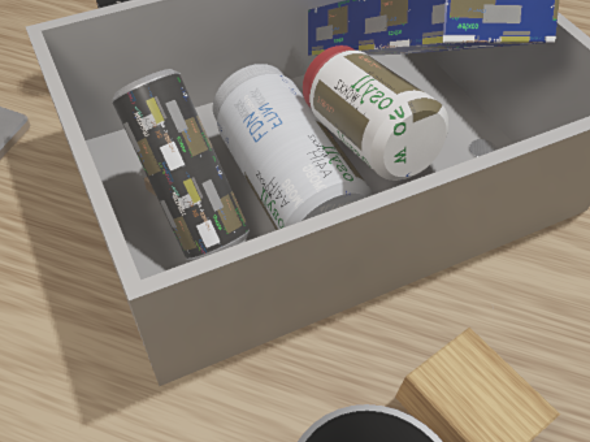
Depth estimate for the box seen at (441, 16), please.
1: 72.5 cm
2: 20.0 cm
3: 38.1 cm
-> 3
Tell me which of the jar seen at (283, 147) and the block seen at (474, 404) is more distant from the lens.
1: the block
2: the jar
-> 2
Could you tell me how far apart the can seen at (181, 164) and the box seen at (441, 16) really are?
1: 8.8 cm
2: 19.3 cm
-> 2
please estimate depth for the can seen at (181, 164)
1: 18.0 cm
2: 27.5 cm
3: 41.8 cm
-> 3
